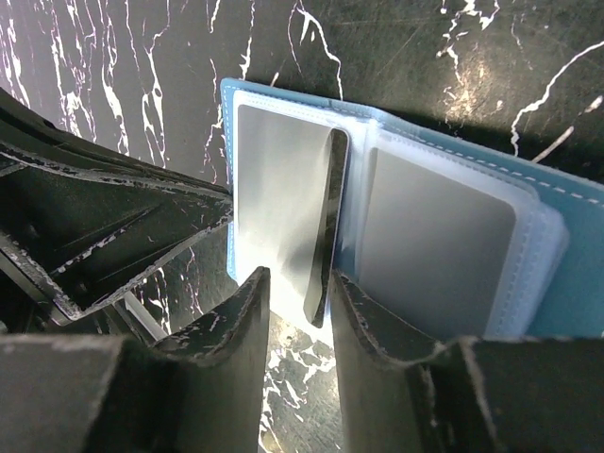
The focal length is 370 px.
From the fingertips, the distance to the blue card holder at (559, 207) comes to 9.1 centimeters.
